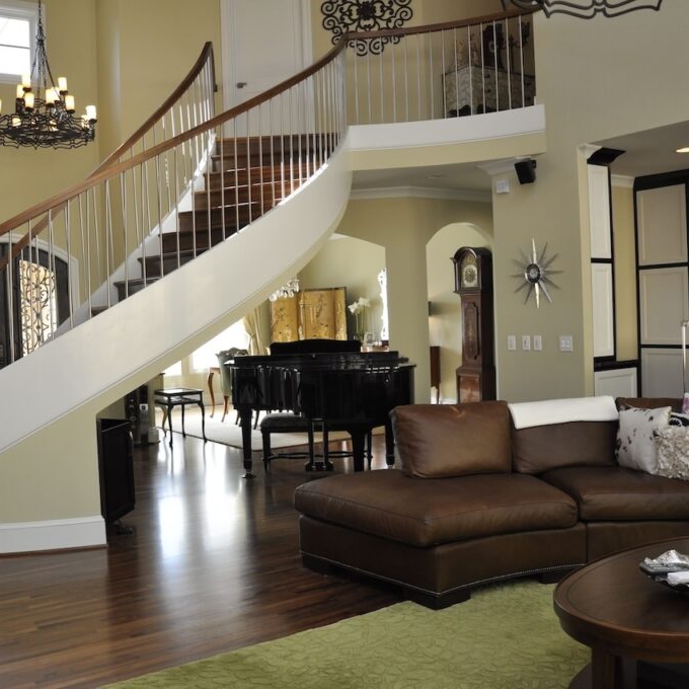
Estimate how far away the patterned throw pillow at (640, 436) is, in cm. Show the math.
Edges: (647, 408), (647, 473)
True size: about 35.6 cm
Size in the image = 473 - 408 = 65 px
Focal length: about 830 px
Distance = focal length * true size / size in the image = 830 * 35.6 / 65 = 454.6 cm
